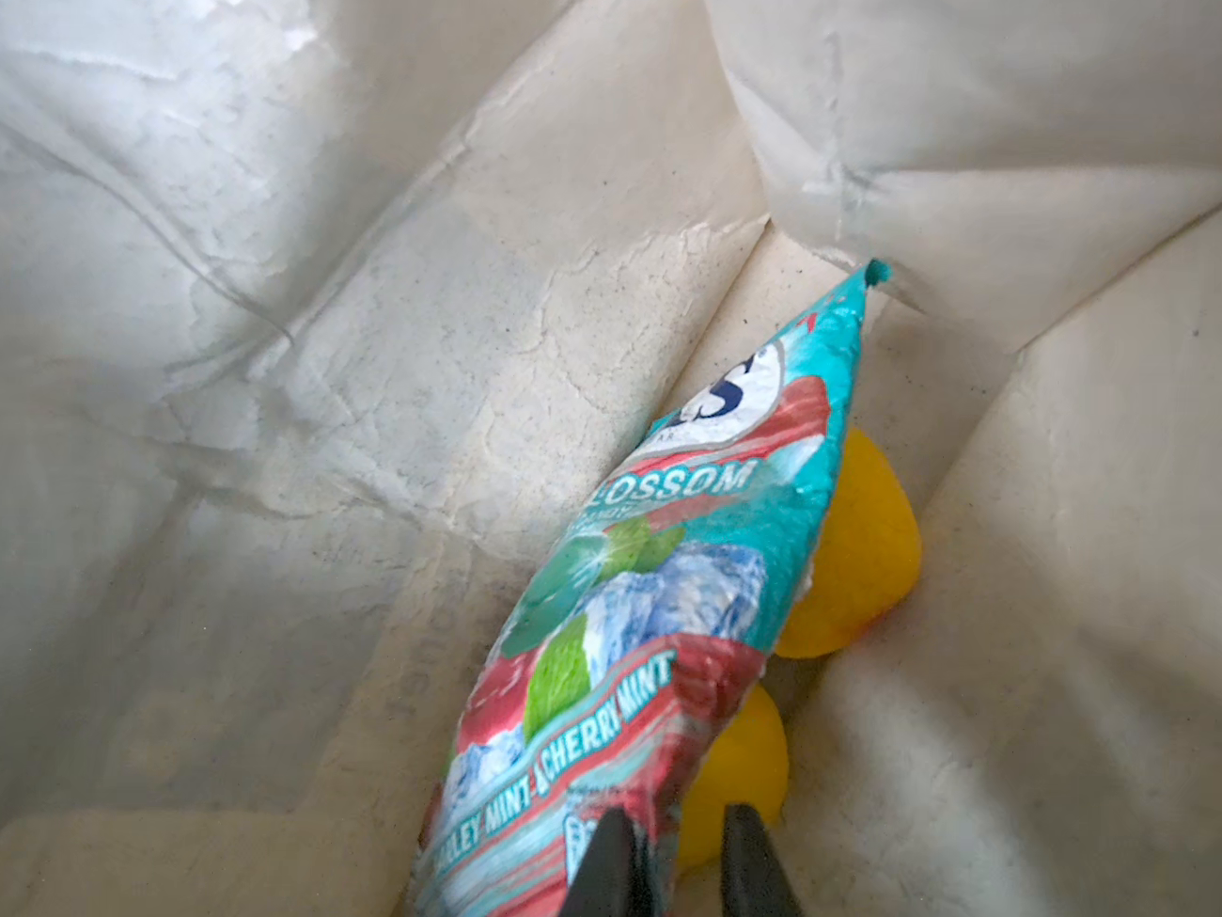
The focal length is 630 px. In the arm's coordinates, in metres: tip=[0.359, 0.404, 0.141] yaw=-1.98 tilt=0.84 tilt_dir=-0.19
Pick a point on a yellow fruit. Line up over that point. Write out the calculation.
Yellow fruit: at (743, 773)
Spot straight below the gripper: (672, 843)
Error right in the picture ≈ -0.002 m
Error up in the picture ≈ 0.004 m
Picture right, in the arm's axes = (cos(yaw), sin(yaw)) = (cos(-1.98), sin(-1.98)) = (-0.398, -0.917)
Picture up, in the arm's axes = (-sin(yaw), cos(yaw)) = (0.917, -0.398)
Move = error right × picture right + error up × picture up = -0.002 × (-0.398, -0.917) + 0.004 × (0.917, -0.398) = (0.004, 0.000) m
Goal = tip + move = (0.359, 0.404) + (0.004, 0.000) = (0.363, 0.404) m
Length of the move = √(0.004² + 0.000²) = 0.004 m
Lined up to begin with (within 0.02 m)? 0.004 < 0.02, so yes
